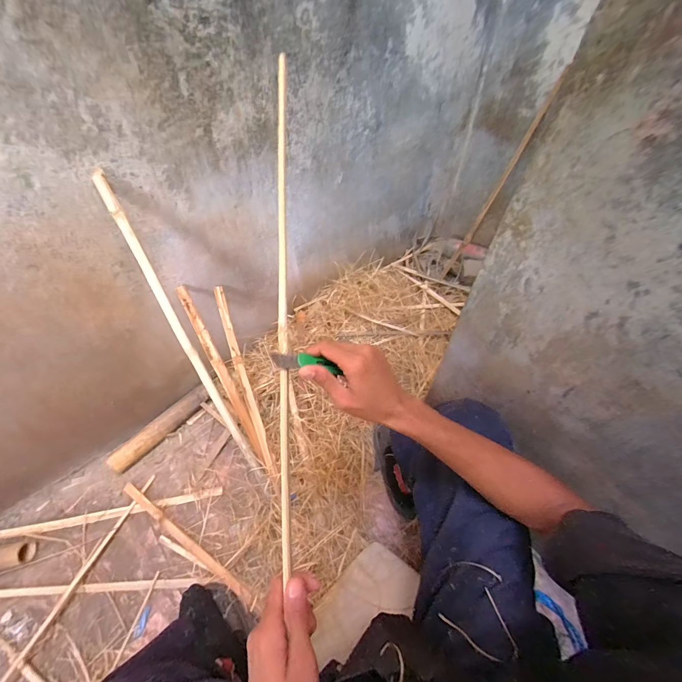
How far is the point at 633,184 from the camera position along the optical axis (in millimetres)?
345

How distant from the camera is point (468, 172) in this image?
1.368 m

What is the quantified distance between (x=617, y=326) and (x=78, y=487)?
1.339 metres

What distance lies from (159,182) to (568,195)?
28.62 inches

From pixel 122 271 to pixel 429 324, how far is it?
0.956 metres

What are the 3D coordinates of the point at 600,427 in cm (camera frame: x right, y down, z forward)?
(41.3, 13.7, 52.9)

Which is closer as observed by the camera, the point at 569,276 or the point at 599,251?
the point at 599,251

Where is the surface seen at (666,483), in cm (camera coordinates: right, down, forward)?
(48.1, 21.1, 49.1)

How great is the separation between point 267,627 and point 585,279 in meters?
0.537

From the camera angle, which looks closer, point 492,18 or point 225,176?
point 225,176

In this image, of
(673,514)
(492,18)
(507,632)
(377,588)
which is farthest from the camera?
(492,18)

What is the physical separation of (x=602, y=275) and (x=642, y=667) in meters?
0.407

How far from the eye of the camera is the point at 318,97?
80.3cm

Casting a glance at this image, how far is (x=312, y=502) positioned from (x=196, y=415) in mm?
496

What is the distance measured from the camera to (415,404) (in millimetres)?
414

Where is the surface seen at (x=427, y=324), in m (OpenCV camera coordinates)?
(0.318, -0.059, 1.225)

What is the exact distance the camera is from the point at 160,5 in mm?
537

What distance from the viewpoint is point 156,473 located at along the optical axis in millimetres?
1001

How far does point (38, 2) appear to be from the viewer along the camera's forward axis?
0.457 metres

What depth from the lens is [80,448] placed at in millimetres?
964

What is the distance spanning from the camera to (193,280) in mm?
885

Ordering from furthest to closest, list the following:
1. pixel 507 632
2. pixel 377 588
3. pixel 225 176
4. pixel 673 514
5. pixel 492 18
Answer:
pixel 492 18 > pixel 225 176 > pixel 377 588 > pixel 673 514 > pixel 507 632
